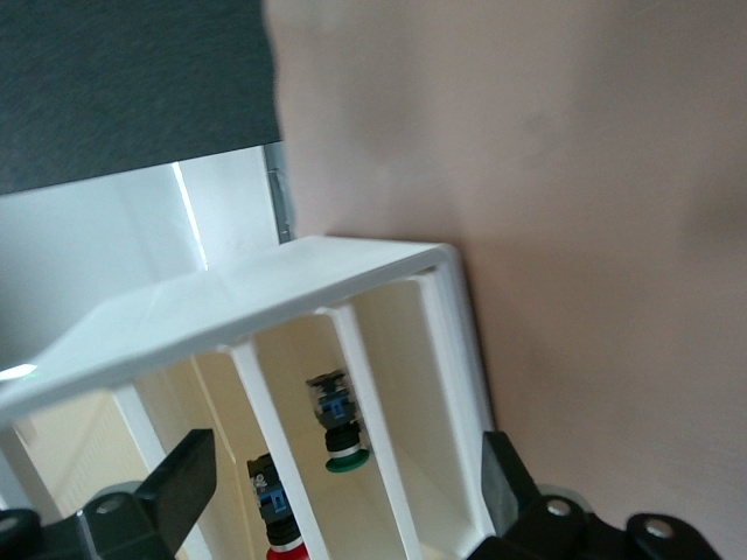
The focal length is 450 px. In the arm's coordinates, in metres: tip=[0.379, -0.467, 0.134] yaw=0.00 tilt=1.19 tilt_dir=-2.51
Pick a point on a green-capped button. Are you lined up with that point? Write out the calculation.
Green-capped button: at (336, 432)
Going straight down, the gripper lands at: (619, 329)
Gap right in the picture ≈ -0.130 m
Gap up in the picture ≈ -0.184 m
Picture right, in the arm's axes = (cos(yaw), sin(yaw)) = (cos(0.00), sin(0.00)) = (1.000, 0.000)
Picture up, in the arm's axes = (-sin(yaw), cos(yaw)) = (0.000, 1.000)
Move = gap right * picture right + gap up * picture up = -0.130 * (1.000, 0.000) + (-0.184) * (0.000, 1.000) = (-0.130, -0.184) m
Goal = tip + move = (0.379, -0.467) + (-0.130, -0.184) = (0.249, -0.651) m
Distance to move = sqrt((-0.130)^2 + (-0.184)^2) = 0.225 m
Lined up (within 0.02 m)? 0.225 >= 0.02, so no
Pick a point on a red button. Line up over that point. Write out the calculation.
Red button: at (278, 519)
Going straight down, the gripper lands at: (619, 329)
Gap right in the picture ≈ -0.092 m
Gap up in the picture ≈ -0.201 m
Picture right, in the arm's axes = (cos(yaw), sin(yaw)) = (cos(0.00), sin(0.00)) = (1.000, 0.000)
Picture up, in the arm's axes = (-sin(yaw), cos(yaw)) = (0.000, 1.000)
Move = gap right * picture right + gap up * picture up = -0.092 * (1.000, 0.000) + (-0.201) * (0.000, 1.000) = (-0.092, -0.201) m
Goal = tip + move = (0.379, -0.467) + (-0.092, -0.201) = (0.287, -0.668) m
Distance to move = sqrt((-0.092)^2 + (-0.201)^2) = 0.221 m
Lined up before the move (within 0.02 m)? 0.221 >= 0.02, so no
